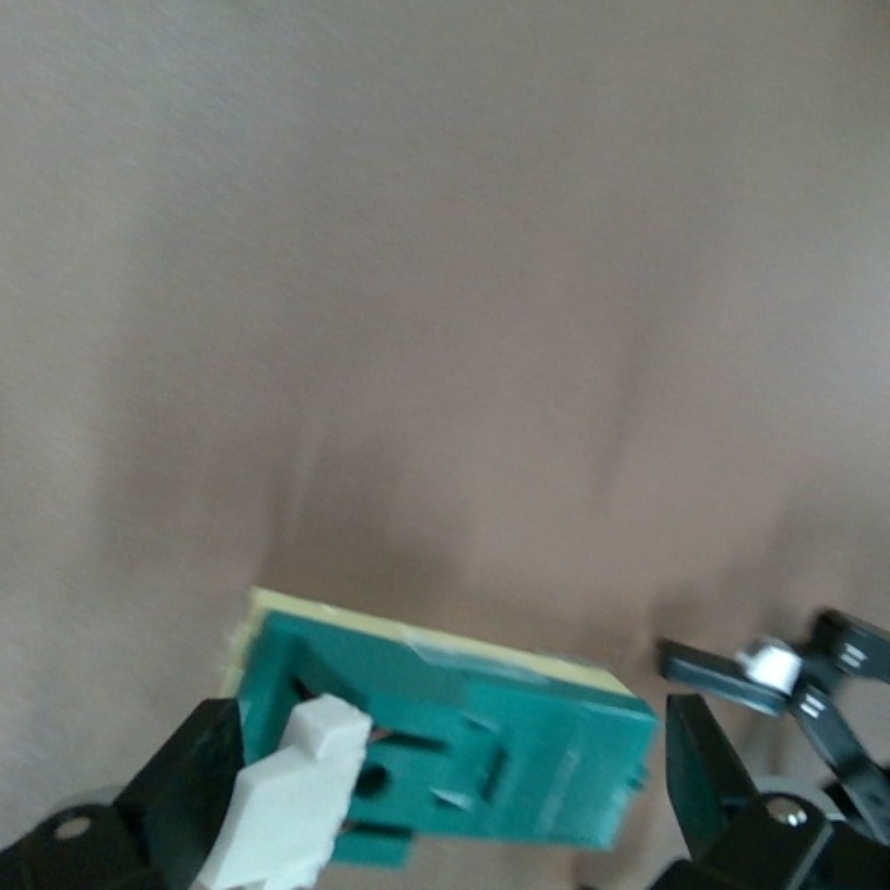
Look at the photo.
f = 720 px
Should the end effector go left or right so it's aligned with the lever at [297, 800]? That's left.
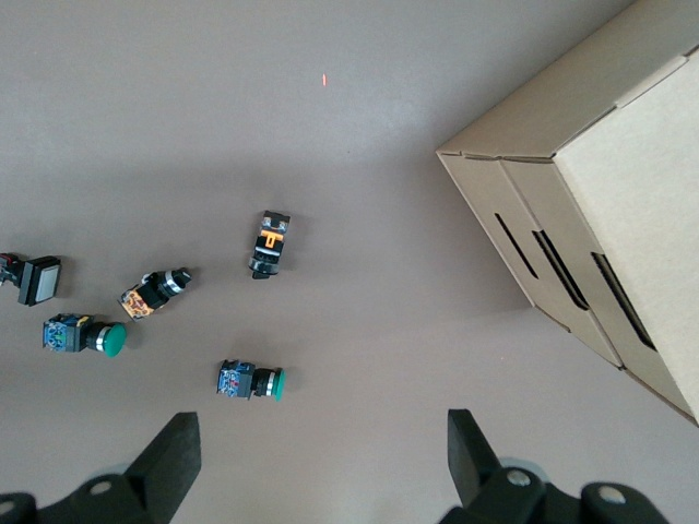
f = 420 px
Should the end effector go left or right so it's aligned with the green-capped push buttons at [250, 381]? That's left.
